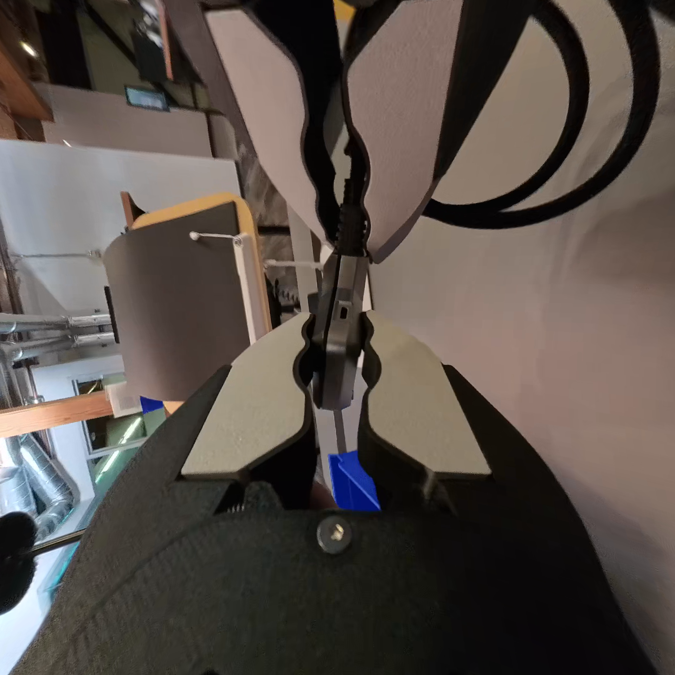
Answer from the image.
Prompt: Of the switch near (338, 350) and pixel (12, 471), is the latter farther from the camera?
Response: Yes.

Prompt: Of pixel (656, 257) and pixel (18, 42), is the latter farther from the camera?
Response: Yes.

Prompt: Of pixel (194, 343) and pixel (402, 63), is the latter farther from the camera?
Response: No.

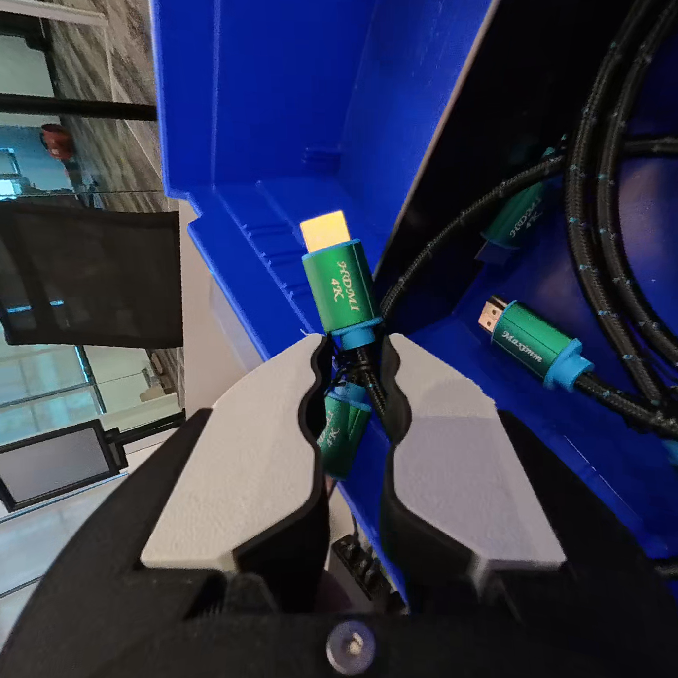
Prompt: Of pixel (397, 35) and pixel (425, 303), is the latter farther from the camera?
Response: No.

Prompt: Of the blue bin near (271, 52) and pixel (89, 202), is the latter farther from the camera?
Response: Yes.

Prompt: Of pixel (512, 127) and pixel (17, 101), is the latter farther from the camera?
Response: Yes.

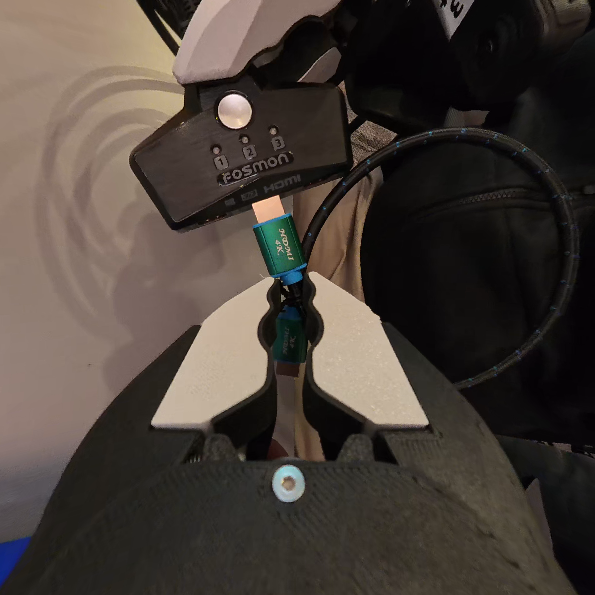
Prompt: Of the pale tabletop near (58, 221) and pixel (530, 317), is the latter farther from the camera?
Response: Yes.

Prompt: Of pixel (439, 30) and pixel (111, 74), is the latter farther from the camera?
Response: No.

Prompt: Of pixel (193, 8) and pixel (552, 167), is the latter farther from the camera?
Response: Yes.

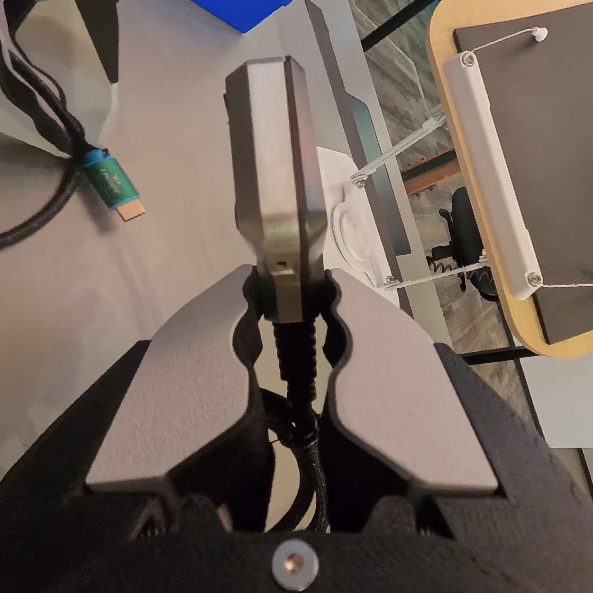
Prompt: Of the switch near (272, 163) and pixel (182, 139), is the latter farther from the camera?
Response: Yes.

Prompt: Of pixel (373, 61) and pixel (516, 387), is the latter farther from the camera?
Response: Yes.

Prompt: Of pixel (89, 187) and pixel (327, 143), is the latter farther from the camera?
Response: Yes.

